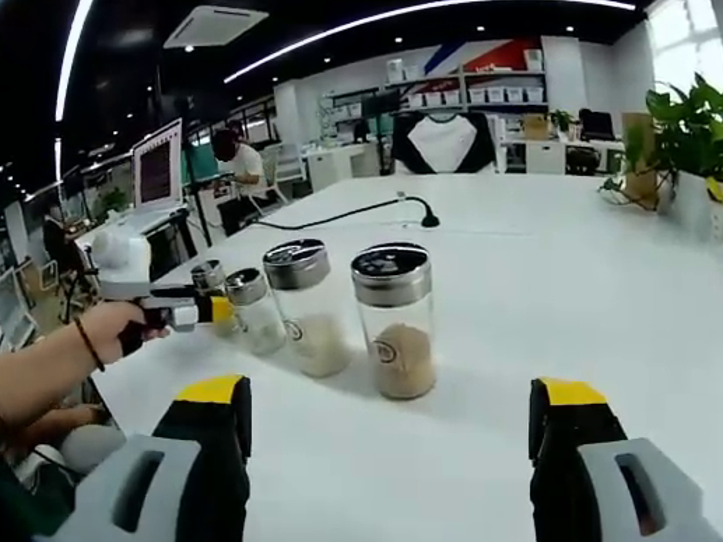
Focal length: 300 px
Is the distance from the camera to point (228, 196) greater than the distance to point (586, 74)? Write 1 for yes and 0 for no.
=> 0
In this picture, how far from the camera is point (416, 488)? Answer in a sentence.
=> Along the camera's viewing axis, point (416, 488) is 155 mm out.
Give me the range from the camera to point (643, 224). Answer in a sentence.
=> Seen from the camera, point (643, 224) lies at a depth of 402 mm.
In the actual world, point (344, 175) is how far from point (416, 488)? Answer in a sentence.
=> The vector from point (344, 175) to point (416, 488) has a length of 3636 mm.
What's nearer the camera in this picture, point (444, 383) or point (459, 130)? Answer in a sentence.
=> In this photo, of point (444, 383) and point (459, 130), the one closer to the camera is point (444, 383).
Please tell me the depth of point (344, 175) as seen from the camera. Answer in a sentence.
=> From the look of it, point (344, 175) is 3530 mm from the camera.
